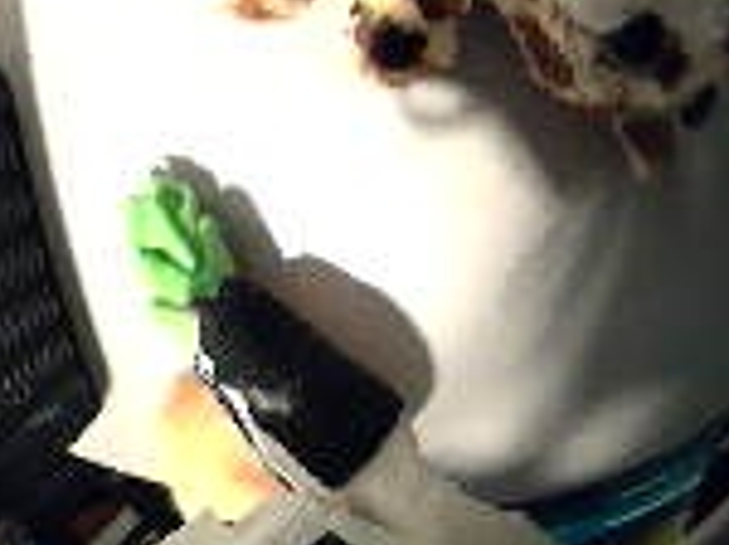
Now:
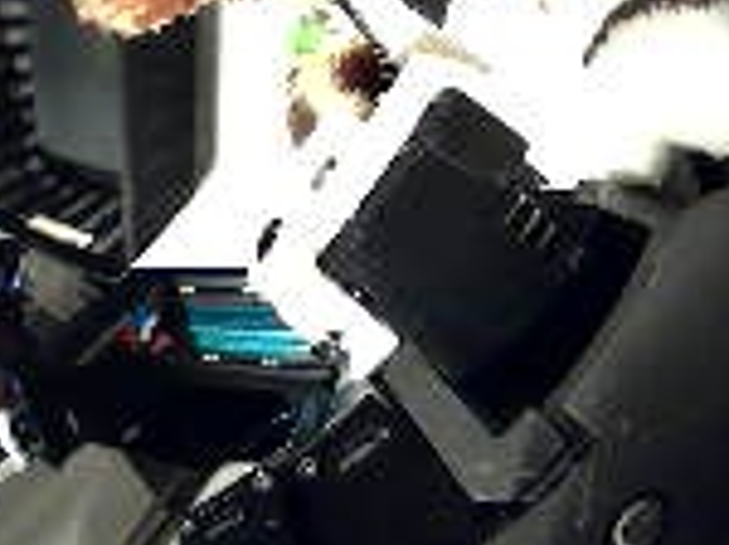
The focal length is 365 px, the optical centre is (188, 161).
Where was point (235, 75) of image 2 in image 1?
[96, 270]
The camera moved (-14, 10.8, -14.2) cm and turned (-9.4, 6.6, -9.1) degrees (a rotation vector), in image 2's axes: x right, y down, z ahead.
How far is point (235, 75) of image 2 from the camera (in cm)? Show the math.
In image 1: (96, 270)
Lens distortion: small
With the camera's turn undone = (96, 270) rotated by (9.4, -6.6, 9.1) degrees = (42, 191)
Shift in x = 42 - 235 = -193 px
Pixels from centre = 42 - 188 = -146 px
Depth = (focal length × move right - pixels from centre × move ahead) / shift = (365 × (-14) - (-146) × (-14.2)) / (-193) = (-5110 - 2073.2) / (-193) = -7183.2 / (-193) = 37.2 cm
